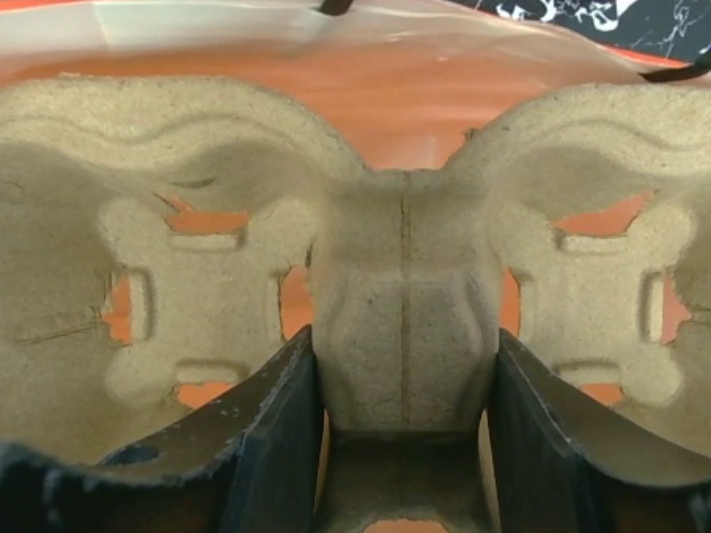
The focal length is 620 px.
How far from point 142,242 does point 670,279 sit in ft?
0.451

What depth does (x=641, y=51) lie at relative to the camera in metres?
0.425

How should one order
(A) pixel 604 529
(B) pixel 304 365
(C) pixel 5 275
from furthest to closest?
(C) pixel 5 275 → (B) pixel 304 365 → (A) pixel 604 529

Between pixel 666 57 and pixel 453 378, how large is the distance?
408 millimetres

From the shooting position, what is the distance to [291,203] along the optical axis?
0.485ft

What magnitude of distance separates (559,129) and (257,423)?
7.6 centimetres

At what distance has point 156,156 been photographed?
12.4 cm

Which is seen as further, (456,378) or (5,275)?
(5,275)

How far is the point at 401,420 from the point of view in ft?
0.398

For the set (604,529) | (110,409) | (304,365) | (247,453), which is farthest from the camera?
(110,409)

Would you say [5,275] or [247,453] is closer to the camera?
[247,453]

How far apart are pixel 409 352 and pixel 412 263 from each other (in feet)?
0.056

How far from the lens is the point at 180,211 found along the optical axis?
0.162 metres

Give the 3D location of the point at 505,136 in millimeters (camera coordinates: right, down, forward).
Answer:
(28, -24, 113)

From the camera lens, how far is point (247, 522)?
7.6cm

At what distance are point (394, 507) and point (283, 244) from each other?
0.218 ft

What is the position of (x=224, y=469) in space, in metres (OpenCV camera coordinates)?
(-0.014, 0.022, 0.069)

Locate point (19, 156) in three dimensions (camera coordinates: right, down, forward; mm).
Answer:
(-67, -22, 129)

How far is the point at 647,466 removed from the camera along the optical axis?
0.065m

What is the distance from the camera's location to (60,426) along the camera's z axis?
0.500 feet

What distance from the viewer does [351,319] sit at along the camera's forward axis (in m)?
0.118

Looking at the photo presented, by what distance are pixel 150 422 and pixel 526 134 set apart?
0.119 metres

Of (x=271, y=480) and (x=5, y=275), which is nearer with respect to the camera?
(x=271, y=480)
